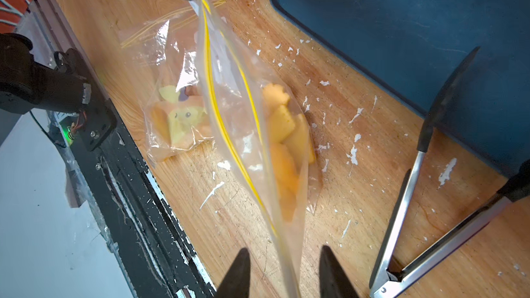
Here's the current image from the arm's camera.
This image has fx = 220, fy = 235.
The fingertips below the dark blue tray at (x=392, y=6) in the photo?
yes
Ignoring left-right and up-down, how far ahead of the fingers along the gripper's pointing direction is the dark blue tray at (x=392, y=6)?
0.218 meters
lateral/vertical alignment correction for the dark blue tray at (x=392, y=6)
right 0.119 meters and up 0.100 meters
